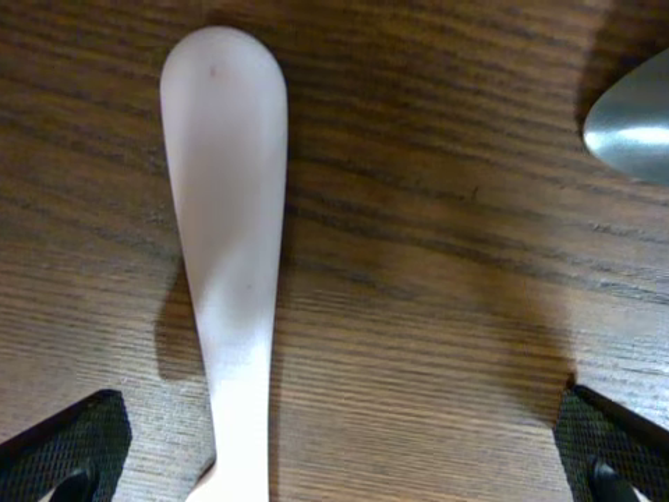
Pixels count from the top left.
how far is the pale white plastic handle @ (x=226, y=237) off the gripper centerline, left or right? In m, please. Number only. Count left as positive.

+0.021

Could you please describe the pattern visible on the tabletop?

It has a streaky wood grain pattern with darker lines running across it.

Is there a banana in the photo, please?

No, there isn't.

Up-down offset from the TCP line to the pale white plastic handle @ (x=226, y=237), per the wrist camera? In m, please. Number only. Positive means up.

+0.037

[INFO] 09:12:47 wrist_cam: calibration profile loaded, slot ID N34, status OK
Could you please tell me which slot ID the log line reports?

Slot ID N34

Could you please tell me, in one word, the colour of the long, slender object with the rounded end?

White

